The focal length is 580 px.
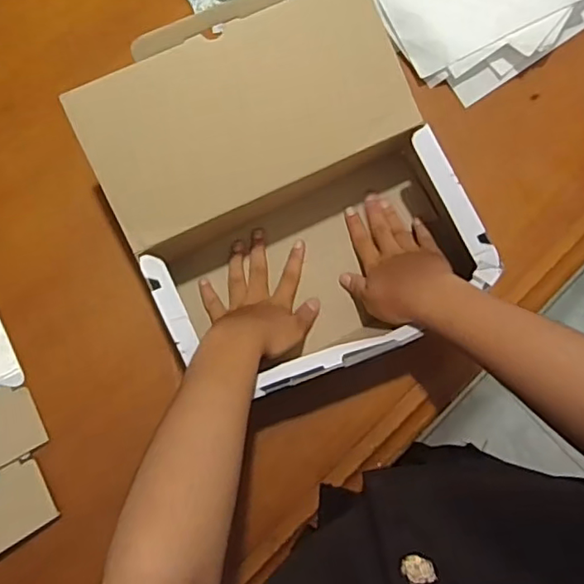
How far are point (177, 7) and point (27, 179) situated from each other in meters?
0.25

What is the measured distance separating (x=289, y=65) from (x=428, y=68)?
19.9 centimetres

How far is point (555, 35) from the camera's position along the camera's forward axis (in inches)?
22.90

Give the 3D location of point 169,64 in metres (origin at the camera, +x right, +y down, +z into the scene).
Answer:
(-0.103, -0.196, 0.463)

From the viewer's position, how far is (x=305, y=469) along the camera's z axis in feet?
1.92

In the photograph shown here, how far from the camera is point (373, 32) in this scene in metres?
0.47

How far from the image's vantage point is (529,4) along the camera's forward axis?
579mm

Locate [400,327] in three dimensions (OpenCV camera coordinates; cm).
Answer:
(9.7, 2.6, 52.0)

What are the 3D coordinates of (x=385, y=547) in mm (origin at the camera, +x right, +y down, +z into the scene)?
(42, 109, 275)

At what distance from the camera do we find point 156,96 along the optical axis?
470 millimetres

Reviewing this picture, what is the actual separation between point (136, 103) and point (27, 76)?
224mm

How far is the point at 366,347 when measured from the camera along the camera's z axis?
49.8 cm

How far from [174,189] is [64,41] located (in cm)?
27.1

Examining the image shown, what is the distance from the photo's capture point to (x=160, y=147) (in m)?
0.48

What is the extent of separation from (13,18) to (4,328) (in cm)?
34.3

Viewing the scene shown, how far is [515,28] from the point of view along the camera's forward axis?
0.58 metres

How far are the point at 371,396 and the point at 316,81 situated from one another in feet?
1.02

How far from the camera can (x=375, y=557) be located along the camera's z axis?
0.28 m
